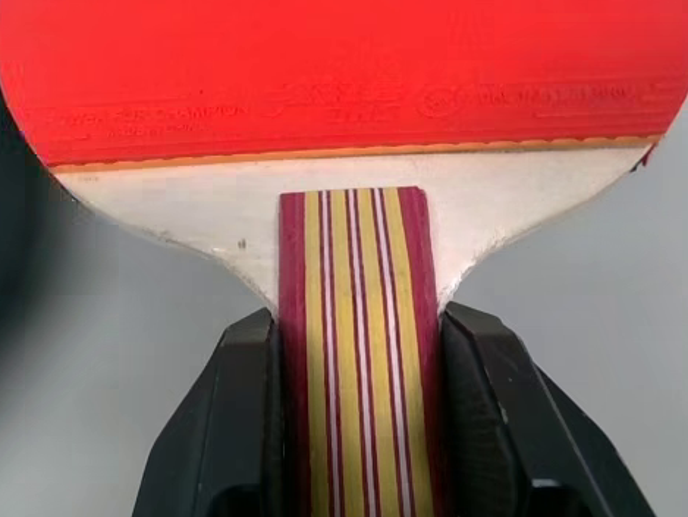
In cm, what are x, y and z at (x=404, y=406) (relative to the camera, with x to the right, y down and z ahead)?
(0.8, 2.0, 8.0)

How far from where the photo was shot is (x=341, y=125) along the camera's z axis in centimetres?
10.5

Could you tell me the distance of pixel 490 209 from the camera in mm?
102

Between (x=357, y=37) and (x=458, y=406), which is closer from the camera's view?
(x=458, y=406)

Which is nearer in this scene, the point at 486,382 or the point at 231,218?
the point at 486,382

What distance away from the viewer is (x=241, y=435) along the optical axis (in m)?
0.062

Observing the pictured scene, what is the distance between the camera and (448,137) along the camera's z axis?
10.6 cm

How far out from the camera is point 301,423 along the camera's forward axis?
7.8cm

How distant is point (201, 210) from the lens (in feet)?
0.331

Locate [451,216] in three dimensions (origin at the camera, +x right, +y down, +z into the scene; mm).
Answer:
(18, -7, 101)

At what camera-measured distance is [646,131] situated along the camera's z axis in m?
0.112

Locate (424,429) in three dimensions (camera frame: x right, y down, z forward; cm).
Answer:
(1.1, 2.3, 7.9)

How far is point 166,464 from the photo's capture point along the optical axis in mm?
61

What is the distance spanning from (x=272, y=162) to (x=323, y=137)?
0.034 feet

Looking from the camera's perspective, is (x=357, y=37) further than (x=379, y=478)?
Yes

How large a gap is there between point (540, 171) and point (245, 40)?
0.060 meters

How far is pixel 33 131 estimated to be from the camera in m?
0.104

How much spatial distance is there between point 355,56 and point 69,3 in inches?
2.25

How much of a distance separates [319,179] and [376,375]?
37mm

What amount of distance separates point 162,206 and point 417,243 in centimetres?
4.5

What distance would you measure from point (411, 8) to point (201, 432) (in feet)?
0.289
